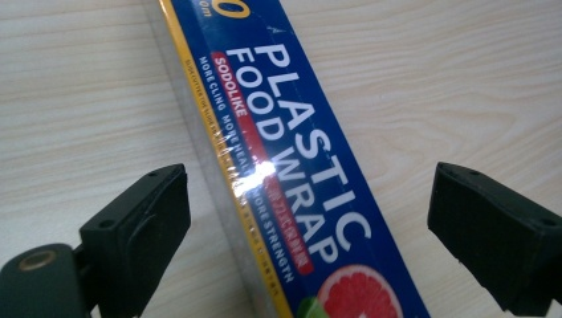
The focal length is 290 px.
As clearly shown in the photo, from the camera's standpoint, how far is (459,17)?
24.0 cm

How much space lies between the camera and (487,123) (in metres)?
0.210

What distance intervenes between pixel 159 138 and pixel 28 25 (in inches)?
3.63

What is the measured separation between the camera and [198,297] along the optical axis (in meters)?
0.133

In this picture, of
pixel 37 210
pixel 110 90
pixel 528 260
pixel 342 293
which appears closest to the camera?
pixel 528 260

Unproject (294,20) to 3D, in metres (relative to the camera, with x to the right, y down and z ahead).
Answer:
(0.009, -0.096, 0.198)

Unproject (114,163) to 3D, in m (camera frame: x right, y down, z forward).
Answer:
(-0.082, 0.002, 0.141)

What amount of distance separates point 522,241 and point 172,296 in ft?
0.429

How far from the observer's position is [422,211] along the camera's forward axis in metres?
0.175

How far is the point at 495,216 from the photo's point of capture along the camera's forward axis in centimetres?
7.2

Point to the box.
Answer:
[292,164]

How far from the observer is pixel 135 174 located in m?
0.142

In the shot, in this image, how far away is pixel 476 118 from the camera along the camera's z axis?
0.209 metres

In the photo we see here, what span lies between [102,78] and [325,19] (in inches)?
5.85

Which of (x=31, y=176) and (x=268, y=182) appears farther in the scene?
(x=31, y=176)

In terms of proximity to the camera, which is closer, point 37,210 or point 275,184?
point 275,184

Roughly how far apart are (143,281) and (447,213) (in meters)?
0.088

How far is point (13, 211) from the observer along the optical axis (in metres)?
0.126
